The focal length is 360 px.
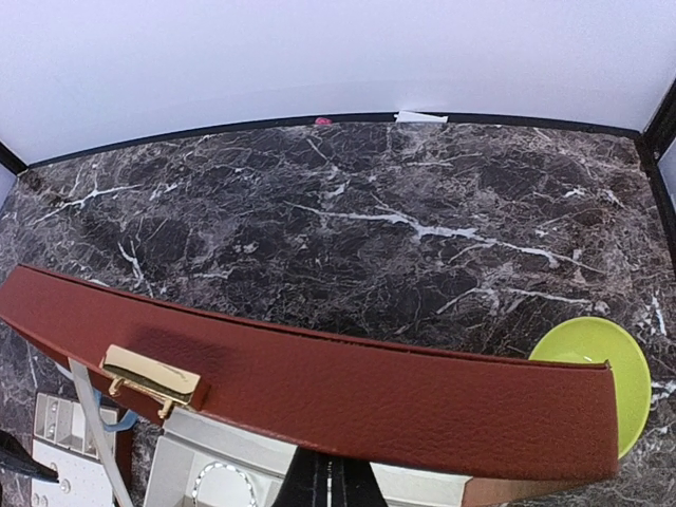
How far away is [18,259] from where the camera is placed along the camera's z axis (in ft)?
1.505

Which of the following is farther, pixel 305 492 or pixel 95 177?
pixel 95 177

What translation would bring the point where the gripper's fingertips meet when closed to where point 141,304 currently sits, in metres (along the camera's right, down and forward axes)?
(-0.058, -0.036, 0.007)

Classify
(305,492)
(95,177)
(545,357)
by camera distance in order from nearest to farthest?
(305,492) → (545,357) → (95,177)

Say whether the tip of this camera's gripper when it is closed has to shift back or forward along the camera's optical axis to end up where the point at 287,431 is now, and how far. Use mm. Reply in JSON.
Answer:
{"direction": "back", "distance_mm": 21}

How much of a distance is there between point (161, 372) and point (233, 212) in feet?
1.060

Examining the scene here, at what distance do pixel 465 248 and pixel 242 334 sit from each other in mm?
271

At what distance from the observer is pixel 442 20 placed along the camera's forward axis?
0.300 meters

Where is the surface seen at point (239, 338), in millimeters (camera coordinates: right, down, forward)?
(-23, 22, 89)

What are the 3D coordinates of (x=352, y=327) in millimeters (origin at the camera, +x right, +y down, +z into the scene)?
(21, 63, 307)

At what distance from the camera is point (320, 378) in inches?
3.13

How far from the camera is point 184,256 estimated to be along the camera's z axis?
377 mm

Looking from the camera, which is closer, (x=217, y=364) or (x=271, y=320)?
(x=217, y=364)

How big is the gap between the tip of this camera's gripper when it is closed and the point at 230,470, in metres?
0.232

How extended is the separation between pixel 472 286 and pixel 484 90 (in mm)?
238

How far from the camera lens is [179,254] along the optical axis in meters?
0.380

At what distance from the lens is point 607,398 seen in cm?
6.2

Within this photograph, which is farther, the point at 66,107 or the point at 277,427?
the point at 66,107

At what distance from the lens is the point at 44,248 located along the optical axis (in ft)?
1.472

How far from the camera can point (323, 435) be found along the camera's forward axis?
0.233ft

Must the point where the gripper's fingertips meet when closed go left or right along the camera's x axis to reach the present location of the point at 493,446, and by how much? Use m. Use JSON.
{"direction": "right", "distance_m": 0.034}

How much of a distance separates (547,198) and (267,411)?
35.1 cm

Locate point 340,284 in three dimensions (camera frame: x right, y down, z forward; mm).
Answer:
(11, 28, 326)

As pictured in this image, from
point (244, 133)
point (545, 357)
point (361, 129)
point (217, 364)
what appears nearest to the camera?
point (217, 364)

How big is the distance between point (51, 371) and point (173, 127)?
39.1 centimetres

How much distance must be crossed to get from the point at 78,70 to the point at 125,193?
0.666 ft

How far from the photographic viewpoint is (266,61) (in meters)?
0.378
